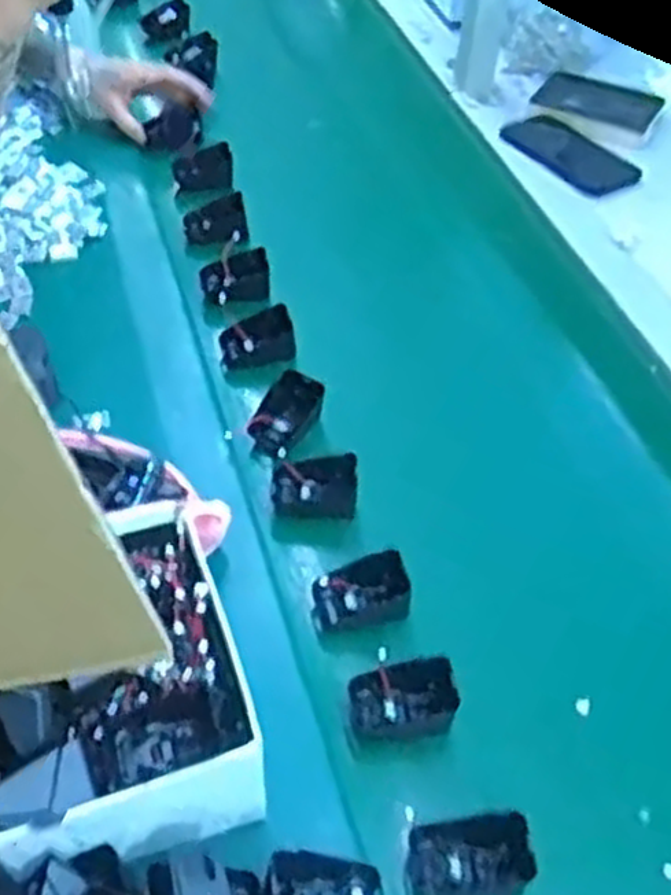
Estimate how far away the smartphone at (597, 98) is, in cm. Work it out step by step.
Edge pixels: (541, 85), (656, 116)
Actual span across the view ≈ 14.9 cm
Apparent span = √((656 - 541)² + (116 - 85)²) = 119 px
Focal length ≈ 1050 px
Distance from the camera = focal length × actual span / apparent span = 1050 × 14.9 / 119 = 131.5 cm
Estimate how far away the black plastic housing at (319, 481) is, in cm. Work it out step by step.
Edge pixels: (270, 485), (358, 485)
Actual span across the view ≈ 6.8 cm
Apparent span = 358 - 270 = 88 px
Distance from the camera = focal length × actual span / apparent span = 1050 × 6.8 / 88 = 81.1 cm
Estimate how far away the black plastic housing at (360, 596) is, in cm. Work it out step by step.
Edge pixels: (312, 604), (410, 580)
Actual span across the view ≈ 7.2 cm
Apparent span = √((410 - 312)² + (604 - 580)²) = 101 px
Distance from the camera = focal length × actual span / apparent span = 1050 × 7.2 / 101 = 74.9 cm
